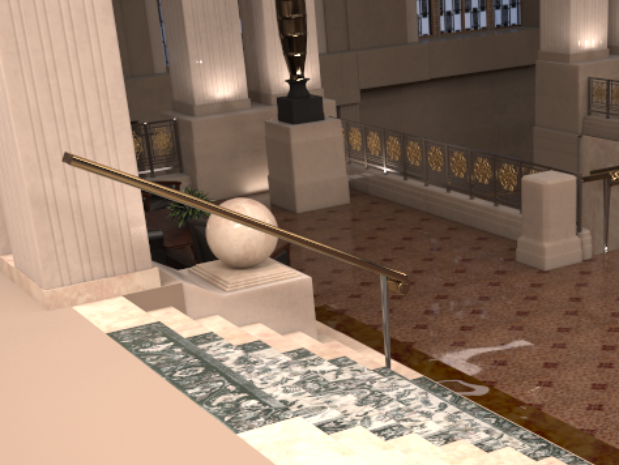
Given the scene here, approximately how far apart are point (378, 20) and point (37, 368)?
17.7m

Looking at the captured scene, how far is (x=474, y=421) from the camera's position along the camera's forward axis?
6.77 m

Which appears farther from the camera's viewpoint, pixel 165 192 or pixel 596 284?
pixel 596 284

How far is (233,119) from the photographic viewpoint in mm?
14475

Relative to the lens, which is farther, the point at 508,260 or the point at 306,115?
the point at 306,115

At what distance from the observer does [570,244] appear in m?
10.7

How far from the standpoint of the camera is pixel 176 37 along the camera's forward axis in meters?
14.6

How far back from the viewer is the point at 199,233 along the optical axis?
990 cm

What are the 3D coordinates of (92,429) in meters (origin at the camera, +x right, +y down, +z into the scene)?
(-1.02, 0.92, 5.45)

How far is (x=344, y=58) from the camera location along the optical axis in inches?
890

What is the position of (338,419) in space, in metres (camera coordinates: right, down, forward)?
(0.14, 0.92, 5.65)

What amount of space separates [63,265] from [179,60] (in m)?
7.67

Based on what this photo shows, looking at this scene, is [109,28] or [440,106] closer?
[109,28]

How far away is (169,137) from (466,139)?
1130 cm

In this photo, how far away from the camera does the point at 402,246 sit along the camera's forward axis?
1185 cm

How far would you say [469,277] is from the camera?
10.6m

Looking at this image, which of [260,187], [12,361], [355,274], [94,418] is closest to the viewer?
[94,418]

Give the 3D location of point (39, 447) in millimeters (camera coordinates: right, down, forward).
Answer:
(-1233, 978, 5298)

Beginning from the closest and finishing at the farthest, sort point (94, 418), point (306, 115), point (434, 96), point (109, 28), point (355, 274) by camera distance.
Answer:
point (94, 418), point (109, 28), point (355, 274), point (306, 115), point (434, 96)

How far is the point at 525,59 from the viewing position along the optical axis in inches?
971

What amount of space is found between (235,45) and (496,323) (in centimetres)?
649

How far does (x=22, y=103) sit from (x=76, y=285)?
43.7 inches

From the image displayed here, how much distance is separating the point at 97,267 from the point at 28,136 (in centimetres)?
88
